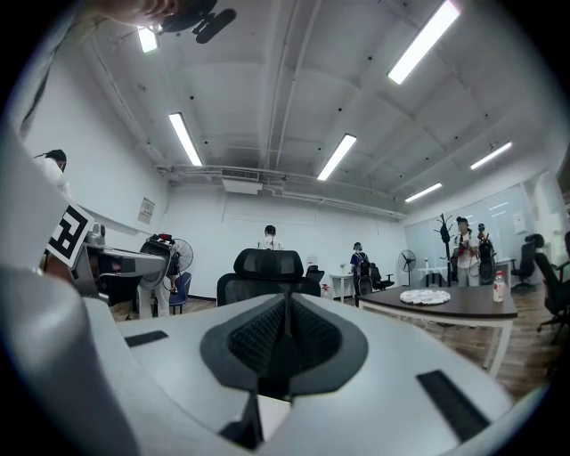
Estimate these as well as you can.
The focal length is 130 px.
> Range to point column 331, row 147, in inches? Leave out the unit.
108.0
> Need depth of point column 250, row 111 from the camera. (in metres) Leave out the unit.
1.862
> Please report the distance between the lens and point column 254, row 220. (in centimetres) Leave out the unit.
348.4
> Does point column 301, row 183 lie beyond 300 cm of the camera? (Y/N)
Y.
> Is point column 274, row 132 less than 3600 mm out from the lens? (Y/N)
Y.
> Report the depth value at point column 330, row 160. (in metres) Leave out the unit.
2.145
